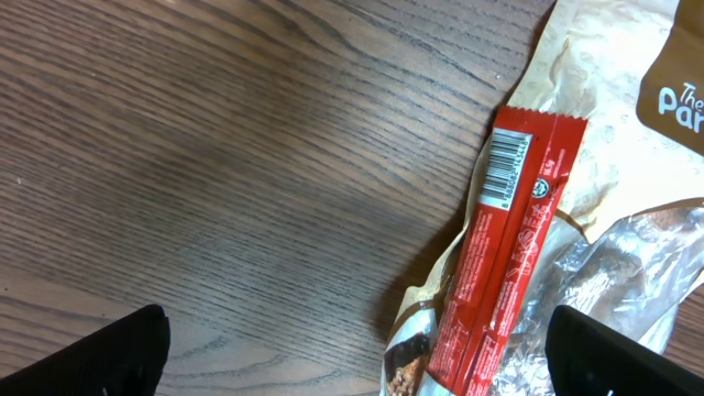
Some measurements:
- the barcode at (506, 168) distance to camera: 5.8in
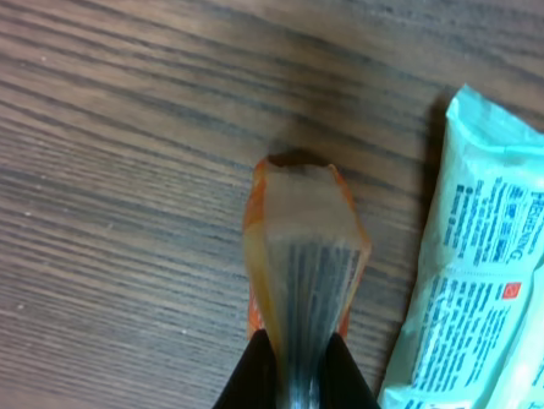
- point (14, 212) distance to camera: 5.4in
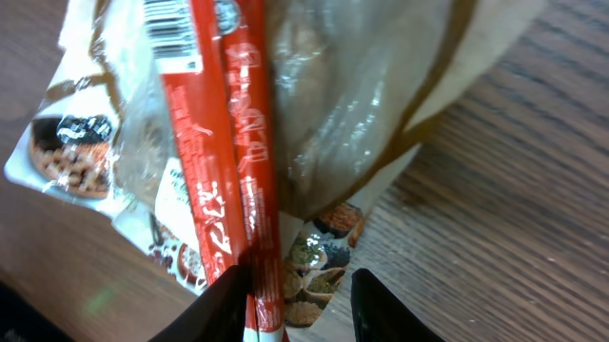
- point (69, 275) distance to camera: 8.8in
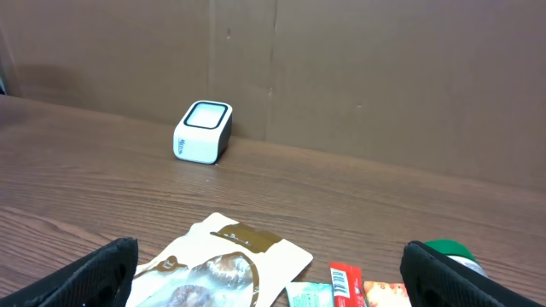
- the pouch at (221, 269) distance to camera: 11.1in
